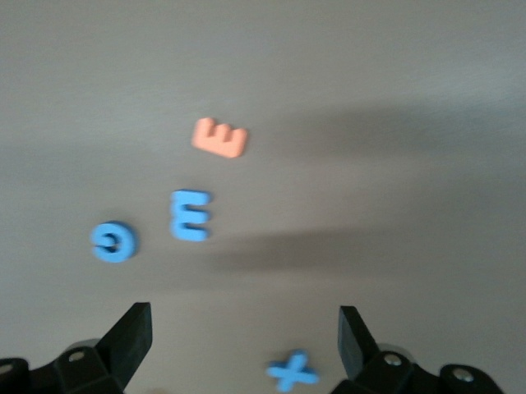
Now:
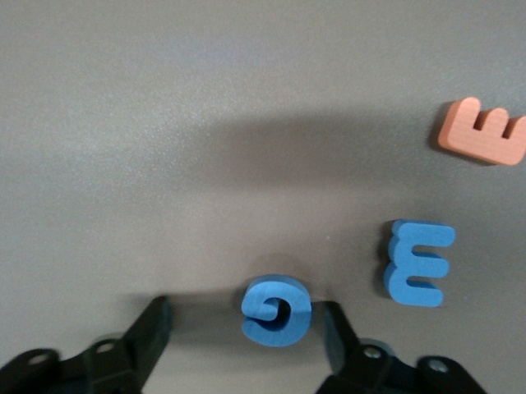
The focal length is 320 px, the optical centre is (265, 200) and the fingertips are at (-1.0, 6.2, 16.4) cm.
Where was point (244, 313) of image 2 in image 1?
[91, 243]
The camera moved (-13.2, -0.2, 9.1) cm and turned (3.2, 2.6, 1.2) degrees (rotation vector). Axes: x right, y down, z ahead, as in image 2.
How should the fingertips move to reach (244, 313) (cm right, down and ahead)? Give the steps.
Match in image 1: (91, 243)
Lens distortion: small
With the camera's turn undone = (91, 243) rotated by (-3.2, -2.6, -1.2) degrees = (71, 267)
Disparity in x = 71 - 244 = -173 px
Pixels from centre = 71 - 265 = -194 px
Depth = (focal length * move right - pixels from centre * move ahead) / disparity = (320 * (-13.2) - (-194) * 9.1) / (-173) = (-4224 - (-1765.4)) / (-173) = -2458.6 / (-173) = 14.2 cm
Right of the camera = (x - centre x) * depth / focal length = (244 - 265) * 14.2 / 320 = -0.9 cm
Down from the camera = (y - centre y) * depth / focal length = (313 - 200) * 14.2 / 320 = 5.0 cm
From the fingertips = (right, down, depth) - fingertips = (-0.9, 5.0, 14.2) - (-1.0, 6.2, 16.4) = (0.1, -1.2, -2.2) cm
Between the fingers? maybe
